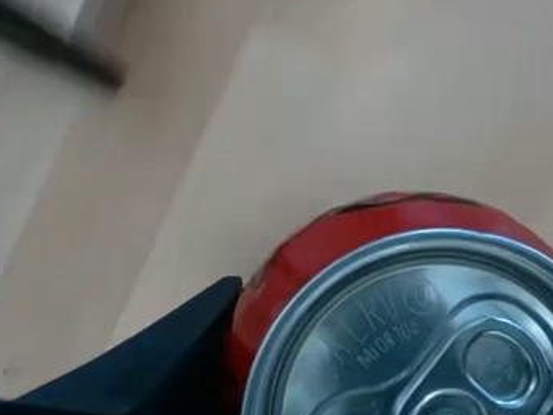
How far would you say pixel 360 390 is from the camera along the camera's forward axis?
0.237ft

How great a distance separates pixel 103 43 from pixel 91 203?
2.62 inches

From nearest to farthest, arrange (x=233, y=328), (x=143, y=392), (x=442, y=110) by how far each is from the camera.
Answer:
(x=143, y=392), (x=233, y=328), (x=442, y=110)

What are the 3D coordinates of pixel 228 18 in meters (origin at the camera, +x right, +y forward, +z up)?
(-0.019, 0.220, 0.080)

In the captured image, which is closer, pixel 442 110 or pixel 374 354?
pixel 374 354

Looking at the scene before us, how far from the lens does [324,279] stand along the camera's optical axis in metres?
0.073

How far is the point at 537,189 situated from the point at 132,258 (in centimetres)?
17.4

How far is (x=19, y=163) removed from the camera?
22.2 cm

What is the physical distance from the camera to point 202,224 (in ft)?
0.713

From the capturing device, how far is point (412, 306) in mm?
73

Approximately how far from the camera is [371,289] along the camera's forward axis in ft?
0.240

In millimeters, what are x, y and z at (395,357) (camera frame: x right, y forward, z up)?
(17, 72, -22)

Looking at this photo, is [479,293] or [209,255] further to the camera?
[209,255]

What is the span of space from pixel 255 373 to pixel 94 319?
165mm

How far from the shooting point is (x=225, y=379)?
0.079 metres

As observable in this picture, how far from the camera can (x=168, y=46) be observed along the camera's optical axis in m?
0.221

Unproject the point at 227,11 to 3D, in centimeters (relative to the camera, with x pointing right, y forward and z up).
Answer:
(-2.0, 22.1, 8.3)

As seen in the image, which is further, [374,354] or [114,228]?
[114,228]

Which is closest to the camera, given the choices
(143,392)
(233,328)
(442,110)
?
(143,392)

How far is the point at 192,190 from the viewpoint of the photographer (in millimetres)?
218

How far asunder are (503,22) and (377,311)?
0.191 meters

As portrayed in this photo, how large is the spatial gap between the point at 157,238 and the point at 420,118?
0.398 ft

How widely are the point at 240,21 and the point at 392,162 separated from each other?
8.8 centimetres
